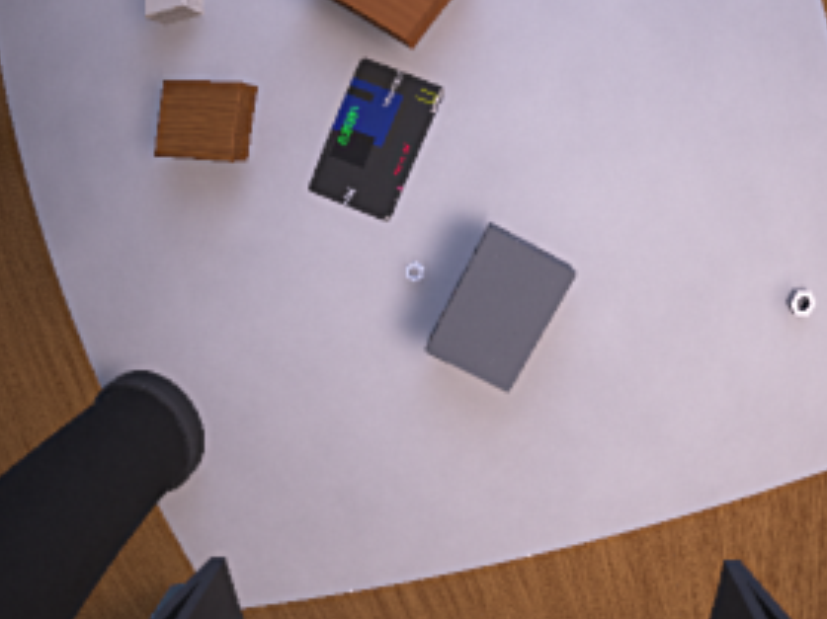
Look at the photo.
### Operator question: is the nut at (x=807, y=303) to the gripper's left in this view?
No

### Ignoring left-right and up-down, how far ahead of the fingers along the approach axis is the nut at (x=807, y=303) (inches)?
Close to 10.7 in.

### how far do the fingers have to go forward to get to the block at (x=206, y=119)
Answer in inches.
The block at (x=206, y=119) is 9.6 in ahead.

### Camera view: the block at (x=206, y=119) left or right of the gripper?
Left!

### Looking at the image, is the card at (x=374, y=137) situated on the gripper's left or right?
Easy: left.

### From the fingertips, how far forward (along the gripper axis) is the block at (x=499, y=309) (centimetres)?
The block at (x=499, y=309): 24.2 cm.

